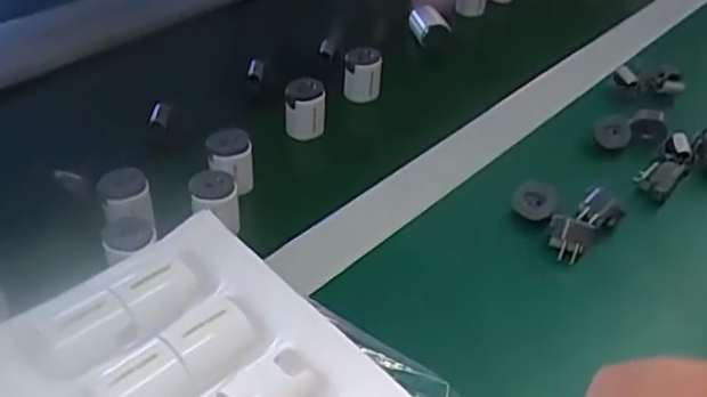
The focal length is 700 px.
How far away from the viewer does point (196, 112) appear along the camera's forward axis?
1.153 m

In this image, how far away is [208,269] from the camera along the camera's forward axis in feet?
1.162

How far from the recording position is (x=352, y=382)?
0.315m

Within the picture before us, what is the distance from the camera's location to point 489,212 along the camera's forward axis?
1.590 ft

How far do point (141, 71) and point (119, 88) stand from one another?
4.9 centimetres

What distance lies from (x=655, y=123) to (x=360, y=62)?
0.783 feet

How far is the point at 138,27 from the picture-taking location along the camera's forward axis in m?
1.077

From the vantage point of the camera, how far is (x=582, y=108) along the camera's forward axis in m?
0.589

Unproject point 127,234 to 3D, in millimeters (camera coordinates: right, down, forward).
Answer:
(-135, 21, 415)

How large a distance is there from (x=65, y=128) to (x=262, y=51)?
0.379 m

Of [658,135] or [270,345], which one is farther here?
[658,135]

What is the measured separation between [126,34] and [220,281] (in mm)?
846

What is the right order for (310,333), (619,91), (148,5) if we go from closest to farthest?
(310,333) < (619,91) < (148,5)

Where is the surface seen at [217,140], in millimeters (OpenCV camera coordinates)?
(-95, -40, 488)

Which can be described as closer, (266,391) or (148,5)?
(266,391)

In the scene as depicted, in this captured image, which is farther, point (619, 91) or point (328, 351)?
point (619, 91)

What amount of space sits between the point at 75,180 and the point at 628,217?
0.381 metres

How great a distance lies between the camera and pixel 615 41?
0.770 metres

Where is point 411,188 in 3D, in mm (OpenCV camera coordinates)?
(44, -7, 534)

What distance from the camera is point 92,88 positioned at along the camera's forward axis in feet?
3.731

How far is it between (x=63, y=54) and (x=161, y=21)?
0.659 feet

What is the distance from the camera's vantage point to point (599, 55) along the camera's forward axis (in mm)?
722

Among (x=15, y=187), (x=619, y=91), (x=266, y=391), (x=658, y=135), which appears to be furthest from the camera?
(x=15, y=187)
